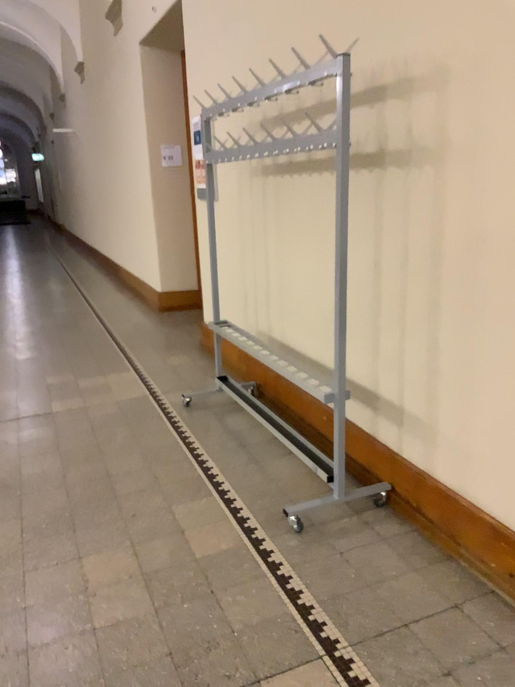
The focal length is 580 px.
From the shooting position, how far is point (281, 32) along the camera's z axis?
296 centimetres

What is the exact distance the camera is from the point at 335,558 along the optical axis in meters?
2.12

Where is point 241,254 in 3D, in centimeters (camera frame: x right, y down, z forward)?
(-10, -55, 391)

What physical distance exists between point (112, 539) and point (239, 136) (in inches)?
81.0

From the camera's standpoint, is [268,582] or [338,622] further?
[268,582]

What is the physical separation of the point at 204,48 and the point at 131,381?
2377 millimetres

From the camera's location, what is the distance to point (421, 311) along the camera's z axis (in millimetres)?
2168

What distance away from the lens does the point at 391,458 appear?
96.4 inches

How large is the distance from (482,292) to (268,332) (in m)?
1.87

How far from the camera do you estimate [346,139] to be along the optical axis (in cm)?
211

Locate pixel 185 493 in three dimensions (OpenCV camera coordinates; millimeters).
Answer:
(-322, 712, 2600)

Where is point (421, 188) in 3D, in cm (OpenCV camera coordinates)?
(59, -53, 207)

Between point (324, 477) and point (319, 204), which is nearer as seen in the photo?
point (324, 477)

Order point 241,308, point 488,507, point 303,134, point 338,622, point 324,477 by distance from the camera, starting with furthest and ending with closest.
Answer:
point 241,308
point 324,477
point 303,134
point 488,507
point 338,622

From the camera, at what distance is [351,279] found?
2.58 metres

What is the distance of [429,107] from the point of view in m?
1.98

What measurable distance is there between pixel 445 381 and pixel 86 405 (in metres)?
2.38

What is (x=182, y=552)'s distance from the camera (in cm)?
217

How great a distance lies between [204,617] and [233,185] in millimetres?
2799

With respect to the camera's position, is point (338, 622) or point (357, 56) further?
point (357, 56)

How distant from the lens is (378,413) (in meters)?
2.55

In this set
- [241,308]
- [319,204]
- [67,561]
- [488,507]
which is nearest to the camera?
[488,507]

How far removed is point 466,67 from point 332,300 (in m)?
0.91
